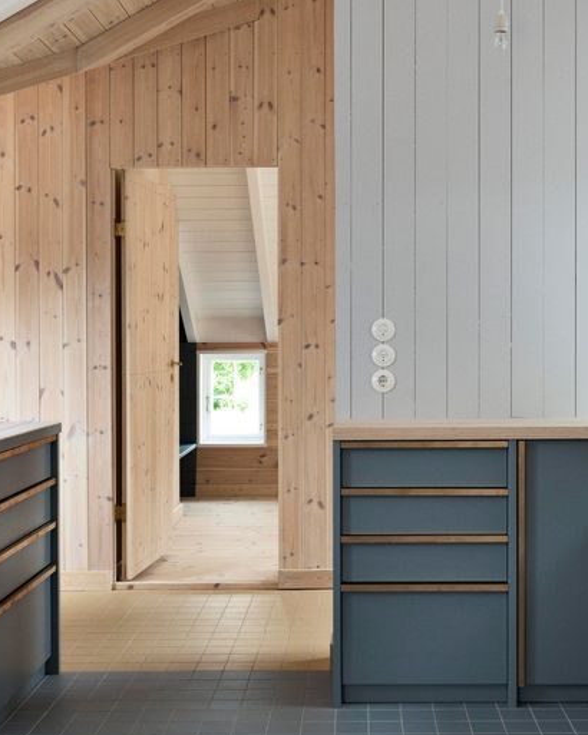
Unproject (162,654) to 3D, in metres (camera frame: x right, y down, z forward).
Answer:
(-0.46, 1.02, 3.93)

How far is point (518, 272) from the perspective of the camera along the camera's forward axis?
3.58 m

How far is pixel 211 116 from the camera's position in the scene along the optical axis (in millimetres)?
4886

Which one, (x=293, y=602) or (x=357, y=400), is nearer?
(x=357, y=400)

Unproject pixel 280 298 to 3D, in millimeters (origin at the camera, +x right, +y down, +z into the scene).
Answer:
(-61, -313, 4913)

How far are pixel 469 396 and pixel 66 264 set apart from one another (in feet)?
7.23

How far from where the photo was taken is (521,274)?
358 centimetres

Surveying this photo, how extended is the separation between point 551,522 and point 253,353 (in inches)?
172

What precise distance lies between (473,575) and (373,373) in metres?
0.73

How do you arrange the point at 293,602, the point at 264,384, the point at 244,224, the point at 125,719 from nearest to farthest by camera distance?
the point at 125,719, the point at 293,602, the point at 244,224, the point at 264,384

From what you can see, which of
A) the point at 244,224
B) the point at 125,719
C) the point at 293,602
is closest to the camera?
the point at 125,719

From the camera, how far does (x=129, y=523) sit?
200 inches

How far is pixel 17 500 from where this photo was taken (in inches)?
127

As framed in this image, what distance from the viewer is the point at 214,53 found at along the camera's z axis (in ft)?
16.0

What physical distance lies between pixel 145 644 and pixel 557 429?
178 cm

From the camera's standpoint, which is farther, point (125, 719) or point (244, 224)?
point (244, 224)

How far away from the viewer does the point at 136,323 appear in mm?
5092

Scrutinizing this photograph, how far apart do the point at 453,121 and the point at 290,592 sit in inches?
91.7

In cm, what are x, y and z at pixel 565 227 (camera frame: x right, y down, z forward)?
(91, -47, 357)

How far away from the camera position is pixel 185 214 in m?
6.31

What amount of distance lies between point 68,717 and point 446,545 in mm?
1231

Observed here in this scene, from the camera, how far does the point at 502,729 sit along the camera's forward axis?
3.14 m

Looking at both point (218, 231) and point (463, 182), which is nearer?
point (463, 182)
